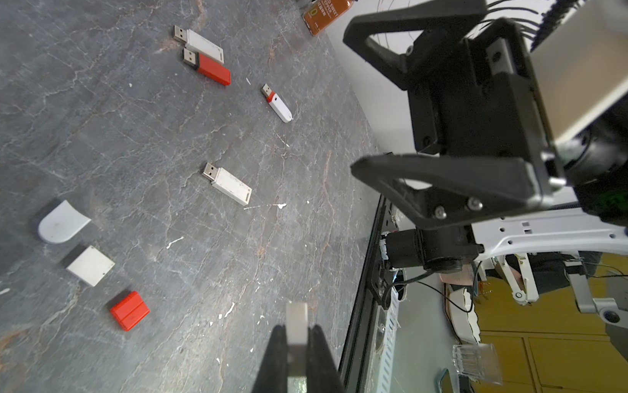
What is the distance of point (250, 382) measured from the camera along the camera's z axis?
224 millimetres

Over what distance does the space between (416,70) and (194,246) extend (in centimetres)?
21.3

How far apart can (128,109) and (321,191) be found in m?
0.259

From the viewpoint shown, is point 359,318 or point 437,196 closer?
point 437,196

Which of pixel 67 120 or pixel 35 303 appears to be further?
pixel 67 120

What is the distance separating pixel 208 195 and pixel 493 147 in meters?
0.213

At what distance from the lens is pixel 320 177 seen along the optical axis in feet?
1.301

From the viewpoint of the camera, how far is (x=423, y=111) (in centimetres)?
19.0

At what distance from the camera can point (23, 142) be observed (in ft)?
0.451

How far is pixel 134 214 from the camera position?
177 mm

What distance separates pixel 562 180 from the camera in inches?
5.33

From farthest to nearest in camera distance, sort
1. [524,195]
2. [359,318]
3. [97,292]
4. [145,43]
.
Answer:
[359,318] > [145,43] > [97,292] > [524,195]

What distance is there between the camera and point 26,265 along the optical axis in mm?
129

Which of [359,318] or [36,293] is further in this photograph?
[359,318]

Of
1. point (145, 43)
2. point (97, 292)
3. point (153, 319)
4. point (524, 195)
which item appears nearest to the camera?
point (524, 195)

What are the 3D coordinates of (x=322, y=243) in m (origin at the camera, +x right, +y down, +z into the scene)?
(0.010, 0.060, 0.358)

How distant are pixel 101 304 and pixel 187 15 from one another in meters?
0.265

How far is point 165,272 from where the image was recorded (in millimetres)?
186

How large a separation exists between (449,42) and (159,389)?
0.282m

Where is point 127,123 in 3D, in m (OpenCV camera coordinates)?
(-0.144, -0.053, 0.187)

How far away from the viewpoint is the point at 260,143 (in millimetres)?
304

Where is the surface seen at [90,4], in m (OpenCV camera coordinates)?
(-0.173, -0.140, 0.184)

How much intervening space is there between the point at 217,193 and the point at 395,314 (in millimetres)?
390
